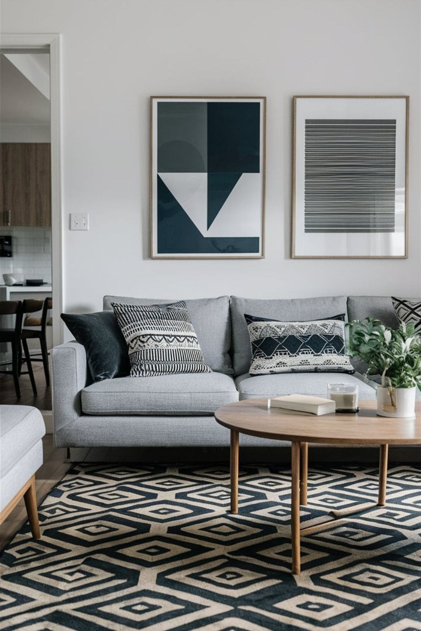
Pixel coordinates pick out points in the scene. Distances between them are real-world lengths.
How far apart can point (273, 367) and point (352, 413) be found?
104 cm

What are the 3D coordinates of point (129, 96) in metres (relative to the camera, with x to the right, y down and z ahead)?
(-0.51, -1.37, 3.97)

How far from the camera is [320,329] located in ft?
11.5

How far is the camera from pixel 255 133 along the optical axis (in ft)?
13.0

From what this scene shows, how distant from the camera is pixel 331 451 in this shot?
3502 mm

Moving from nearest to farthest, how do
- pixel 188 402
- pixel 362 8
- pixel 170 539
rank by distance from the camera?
pixel 170 539
pixel 188 402
pixel 362 8

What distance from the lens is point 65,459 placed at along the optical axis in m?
3.34

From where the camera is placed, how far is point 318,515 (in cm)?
249

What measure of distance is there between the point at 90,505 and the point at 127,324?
1.05 meters

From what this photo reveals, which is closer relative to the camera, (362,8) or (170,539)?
(170,539)

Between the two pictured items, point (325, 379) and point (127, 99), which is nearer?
point (325, 379)

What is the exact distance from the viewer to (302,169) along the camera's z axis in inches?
157

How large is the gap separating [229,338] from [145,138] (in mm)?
1366

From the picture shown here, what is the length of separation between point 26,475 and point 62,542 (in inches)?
10.9

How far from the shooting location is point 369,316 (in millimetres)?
3715

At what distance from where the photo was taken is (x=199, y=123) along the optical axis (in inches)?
156

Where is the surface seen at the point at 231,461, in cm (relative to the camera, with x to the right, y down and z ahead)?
(8, 57, 249)

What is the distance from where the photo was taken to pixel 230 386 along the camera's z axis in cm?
311

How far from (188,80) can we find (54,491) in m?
2.58

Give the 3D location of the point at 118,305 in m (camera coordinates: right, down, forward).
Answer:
(-0.50, -0.06, 3.46)

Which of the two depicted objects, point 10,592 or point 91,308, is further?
point 91,308

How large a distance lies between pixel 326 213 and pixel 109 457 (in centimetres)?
198

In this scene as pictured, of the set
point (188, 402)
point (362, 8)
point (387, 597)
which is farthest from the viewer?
point (362, 8)
